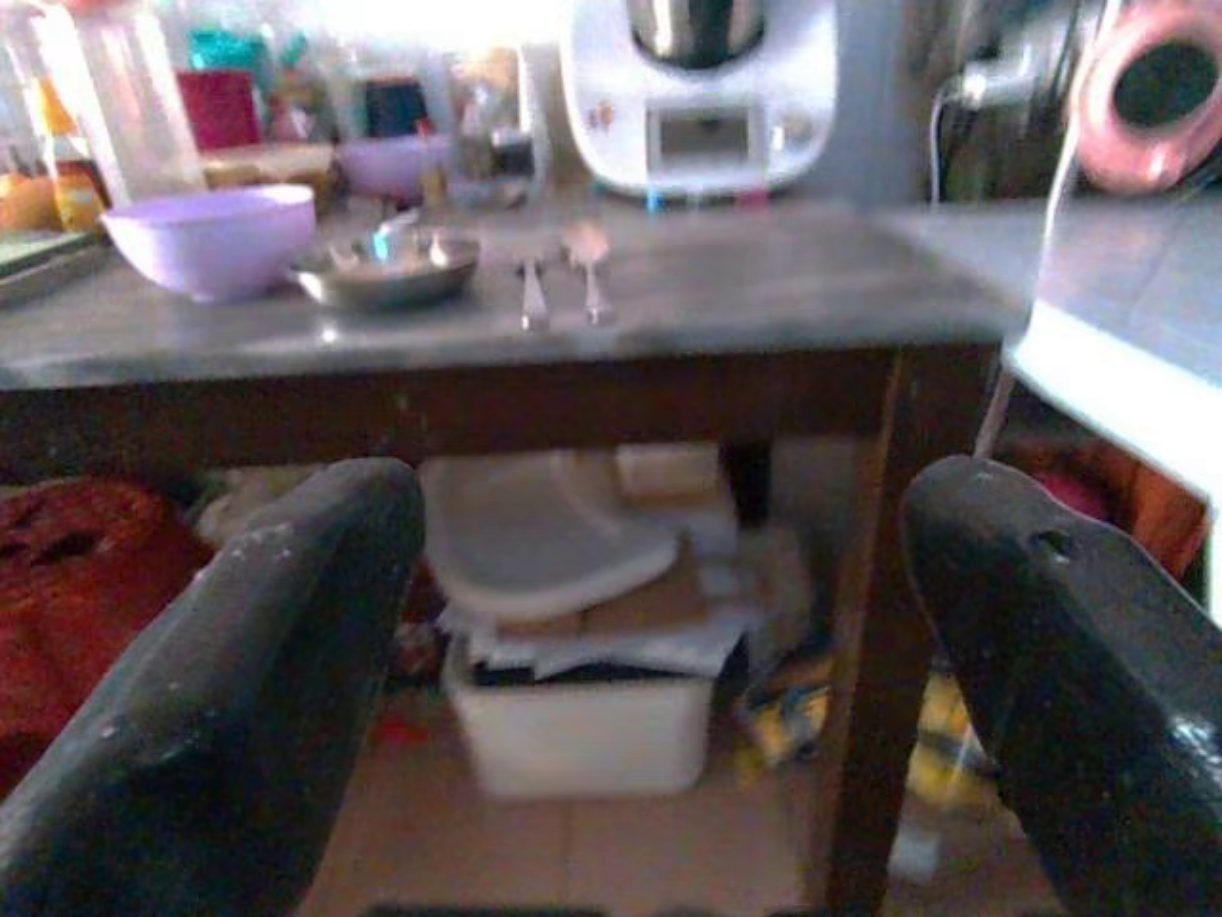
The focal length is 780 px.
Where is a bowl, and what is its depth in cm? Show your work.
Location: (207, 235)
Opposite edges: (123, 256), (313, 235)
Size in pixels = √((313 - 123)² + (256 - 235)²) = 191 px
Actual size ≈ 13.1 cm
Depth = focal length · actual size / size in pixels = 780 · 13.1 / 191 = 53.5 cm
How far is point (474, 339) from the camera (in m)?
0.462
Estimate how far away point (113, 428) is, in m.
0.497
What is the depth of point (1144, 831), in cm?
6.1
